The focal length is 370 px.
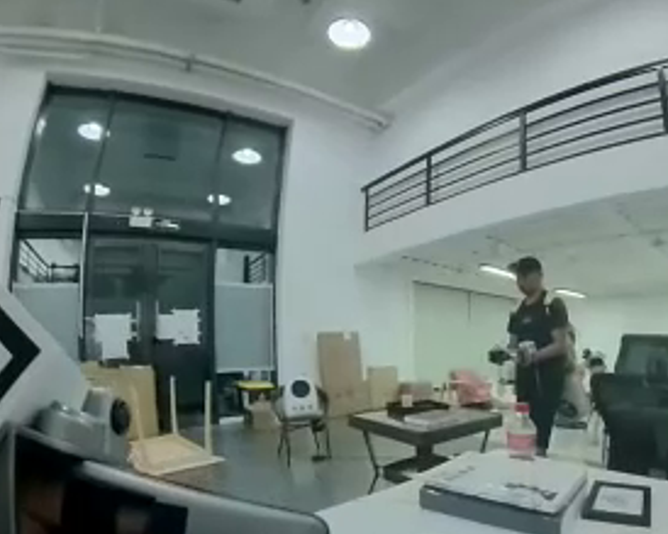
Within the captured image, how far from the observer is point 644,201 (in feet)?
8.581

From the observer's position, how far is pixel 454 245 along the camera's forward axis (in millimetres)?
4967

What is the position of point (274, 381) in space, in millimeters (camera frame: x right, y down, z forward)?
(-968, 1681, 5688)

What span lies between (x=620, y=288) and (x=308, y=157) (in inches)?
216.28

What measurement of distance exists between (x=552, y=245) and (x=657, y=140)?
2.394 metres

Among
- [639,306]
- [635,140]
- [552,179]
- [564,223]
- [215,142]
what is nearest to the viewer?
[635,140]

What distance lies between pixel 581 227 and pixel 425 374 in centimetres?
387.2

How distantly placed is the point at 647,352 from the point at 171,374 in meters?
5.548

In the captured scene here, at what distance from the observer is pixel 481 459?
60.0cm

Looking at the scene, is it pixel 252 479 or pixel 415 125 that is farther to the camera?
pixel 415 125

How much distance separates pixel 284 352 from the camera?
572.2cm

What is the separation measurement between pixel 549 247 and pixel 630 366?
4307 millimetres

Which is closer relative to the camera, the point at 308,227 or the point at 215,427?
the point at 215,427

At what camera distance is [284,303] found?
5.851 metres

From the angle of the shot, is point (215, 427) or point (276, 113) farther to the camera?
point (276, 113)

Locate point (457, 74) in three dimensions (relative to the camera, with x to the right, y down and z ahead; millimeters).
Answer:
(1544, -2861, 5216)

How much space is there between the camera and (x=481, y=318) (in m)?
6.652

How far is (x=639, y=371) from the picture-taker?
0.837 meters

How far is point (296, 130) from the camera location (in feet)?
20.825

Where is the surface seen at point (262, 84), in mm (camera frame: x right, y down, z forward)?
(-1214, -2841, 6156)

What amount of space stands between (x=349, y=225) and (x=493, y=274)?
260.7 centimetres

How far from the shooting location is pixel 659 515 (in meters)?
0.312

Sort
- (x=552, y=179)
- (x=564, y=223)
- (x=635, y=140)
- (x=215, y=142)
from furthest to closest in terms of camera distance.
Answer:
1. (x=215, y=142)
2. (x=564, y=223)
3. (x=552, y=179)
4. (x=635, y=140)
